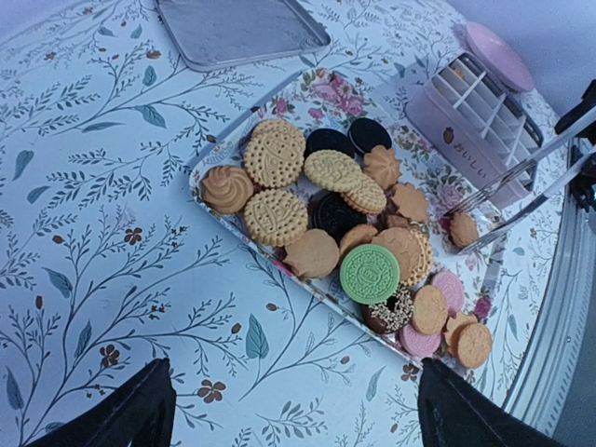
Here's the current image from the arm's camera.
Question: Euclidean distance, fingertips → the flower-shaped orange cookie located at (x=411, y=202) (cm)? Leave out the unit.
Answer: 22.4

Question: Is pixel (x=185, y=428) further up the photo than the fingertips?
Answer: no

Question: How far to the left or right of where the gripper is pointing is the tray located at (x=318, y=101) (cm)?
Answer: right: 2.2

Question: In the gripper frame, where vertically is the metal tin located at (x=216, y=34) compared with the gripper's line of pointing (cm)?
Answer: up: 14.3

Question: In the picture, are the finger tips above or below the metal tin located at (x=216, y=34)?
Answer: below

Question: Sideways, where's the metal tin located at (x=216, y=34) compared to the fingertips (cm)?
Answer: left: 9.2

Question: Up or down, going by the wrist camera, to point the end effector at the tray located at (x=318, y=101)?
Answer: up

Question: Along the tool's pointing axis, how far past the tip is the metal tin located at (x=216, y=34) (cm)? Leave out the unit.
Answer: 31.6

